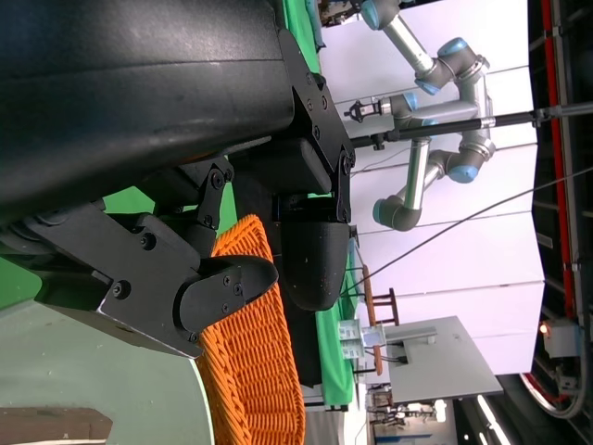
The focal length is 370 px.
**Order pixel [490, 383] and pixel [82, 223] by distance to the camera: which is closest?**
Pixel [82, 223]

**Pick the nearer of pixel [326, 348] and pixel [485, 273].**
Pixel [326, 348]

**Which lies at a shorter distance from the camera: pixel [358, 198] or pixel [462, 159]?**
Pixel [462, 159]

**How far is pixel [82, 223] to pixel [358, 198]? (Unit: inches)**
76.5 inches

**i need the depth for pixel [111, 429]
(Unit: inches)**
8.2 inches

